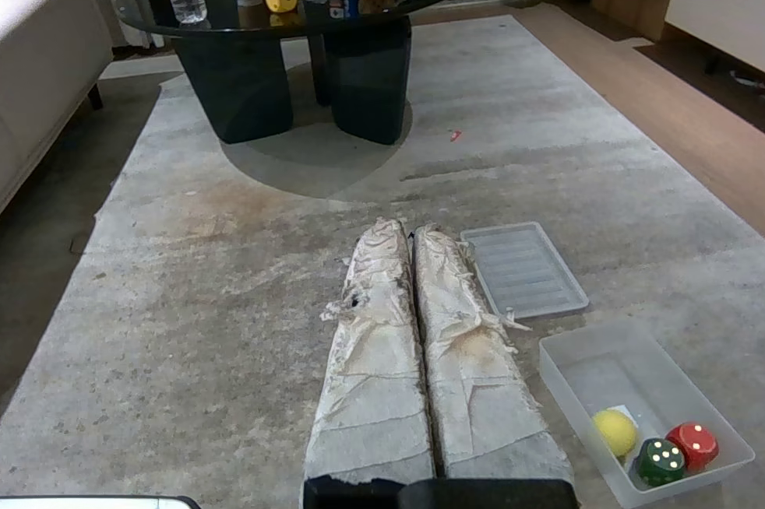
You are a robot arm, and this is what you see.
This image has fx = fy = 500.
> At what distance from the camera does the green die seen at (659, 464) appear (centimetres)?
The camera is 68.2 centimetres from the green die seen at (659, 464).
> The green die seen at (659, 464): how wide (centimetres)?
It measures about 6.4 centimetres.
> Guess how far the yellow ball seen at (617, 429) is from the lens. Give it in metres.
Depth: 0.715 metres.
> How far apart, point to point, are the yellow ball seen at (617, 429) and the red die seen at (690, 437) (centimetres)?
~9.9 centimetres
